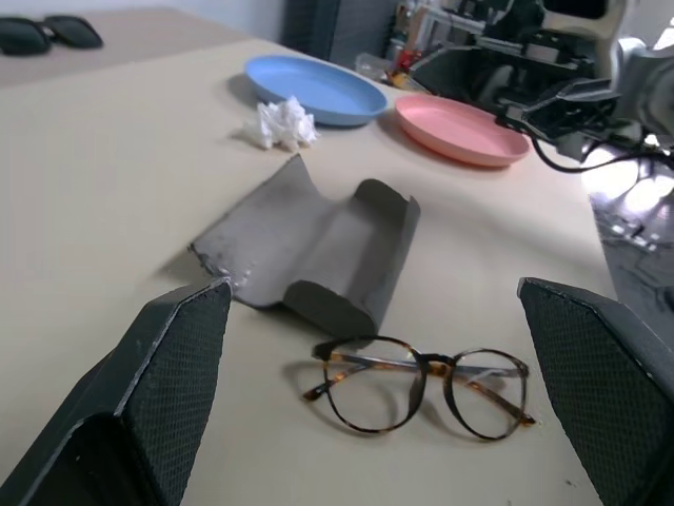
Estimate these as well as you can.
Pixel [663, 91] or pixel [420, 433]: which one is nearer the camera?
Checking pixel [663, 91] against pixel [420, 433], the one with less depth is pixel [420, 433].

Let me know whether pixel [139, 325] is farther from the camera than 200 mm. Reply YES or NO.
NO

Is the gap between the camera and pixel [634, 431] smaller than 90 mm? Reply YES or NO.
YES

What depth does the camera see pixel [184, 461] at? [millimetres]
The estimated depth of pixel [184, 461] from the camera is 72 mm.

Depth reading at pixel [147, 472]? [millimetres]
Pixel [147, 472] lies at roughly 61 mm from the camera.

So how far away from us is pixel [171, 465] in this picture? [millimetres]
The distance from the camera to pixel [171, 465] comes out to 67 mm.

